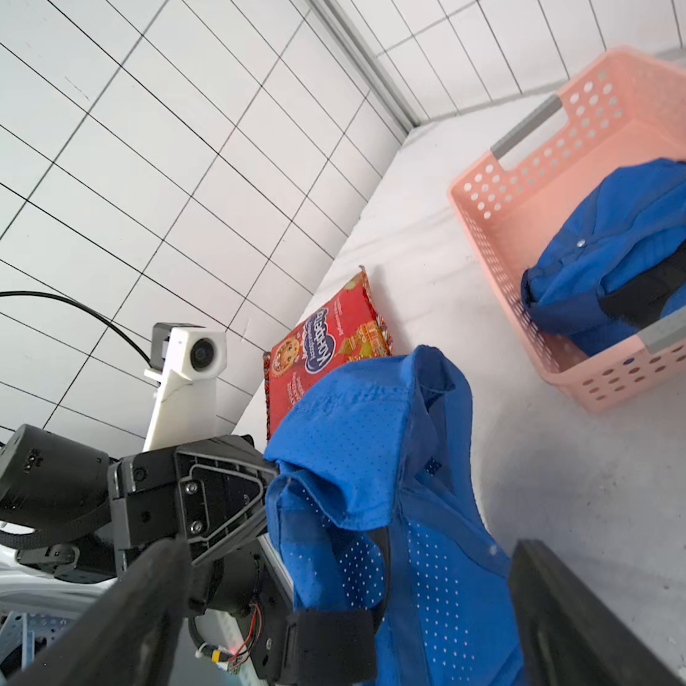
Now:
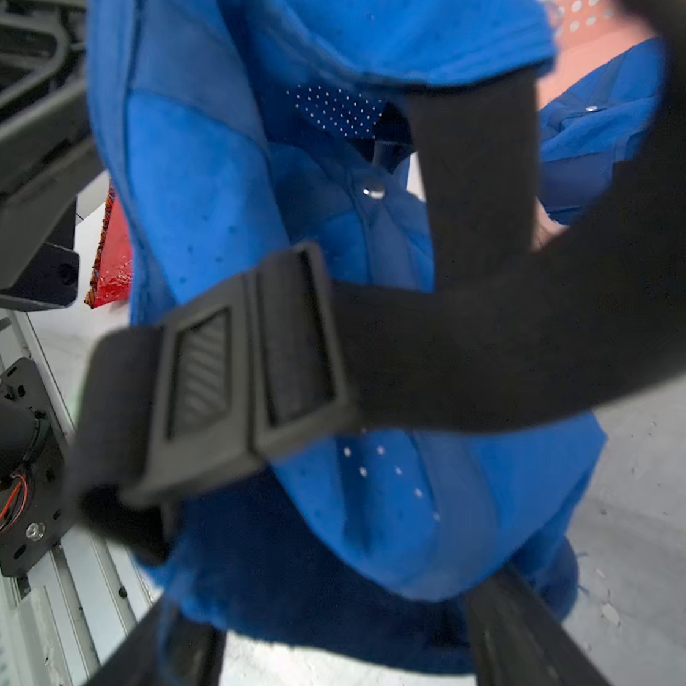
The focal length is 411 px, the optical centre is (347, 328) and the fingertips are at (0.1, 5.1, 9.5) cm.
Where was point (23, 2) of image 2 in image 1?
[244, 465]
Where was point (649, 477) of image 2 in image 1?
out of view
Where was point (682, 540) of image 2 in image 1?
out of view
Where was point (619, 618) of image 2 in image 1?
out of view
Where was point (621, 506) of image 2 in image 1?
[680, 579]
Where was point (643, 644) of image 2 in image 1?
out of view
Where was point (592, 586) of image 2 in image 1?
[668, 652]
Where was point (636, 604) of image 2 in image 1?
out of view
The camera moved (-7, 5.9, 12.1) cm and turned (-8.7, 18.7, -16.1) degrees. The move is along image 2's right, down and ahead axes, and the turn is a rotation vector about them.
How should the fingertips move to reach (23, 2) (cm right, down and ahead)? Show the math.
In image 1: (244, 465)
Lens distortion: small, but non-square pixels can throw off triangulation
Depth ≈ 7.7 cm
Right of the camera ≈ -6.1 cm
Down from the camera ≈ -5.7 cm
Offset = (right, down, depth) - fingertips = (-6.1, -5.7, 7.7) - (0.1, 5.1, 9.5) = (-6.2, -10.8, -1.8) cm
Between the fingers? no
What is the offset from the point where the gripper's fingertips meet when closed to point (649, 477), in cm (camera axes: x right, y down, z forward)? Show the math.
In image 1: out of view, so can't triangulate
Depth ≈ 21.7 cm
Right of the camera ≈ 16.0 cm
Down from the camera ≈ 7.4 cm
Offset = (right, down, depth) - fingertips = (16.0, 7.4, 21.7) - (0.1, 5.1, 9.5) = (15.9, 2.3, 12.2) cm
Between the fingers? no
